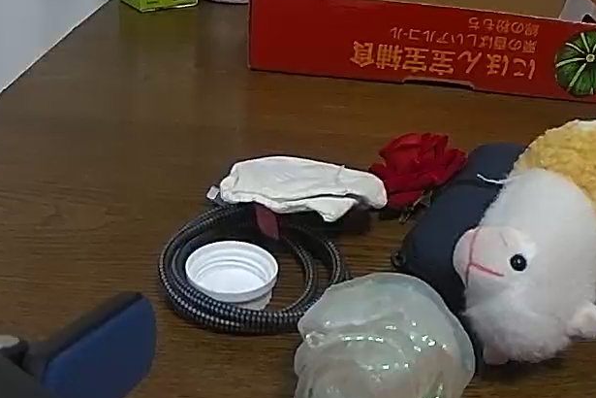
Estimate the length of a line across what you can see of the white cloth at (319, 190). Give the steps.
Real size ~ 8.1 cm
Endpoints: (225, 176), (387, 201)
Size in the image = sqrt((387 - 225)**2 + (201 - 176)**2) = 164 px
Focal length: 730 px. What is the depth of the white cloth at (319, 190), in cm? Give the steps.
Depth = focal length * real size / size in the image = 730 * 8.1 / 164 = 36.1 cm
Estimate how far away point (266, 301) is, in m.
0.311
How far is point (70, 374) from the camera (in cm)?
10.2
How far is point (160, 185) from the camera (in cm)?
40.9
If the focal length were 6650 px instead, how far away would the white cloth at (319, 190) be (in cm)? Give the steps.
Depth = focal length * real size / size in the image = 6650 * 8.1 / 164 = 328.4 cm
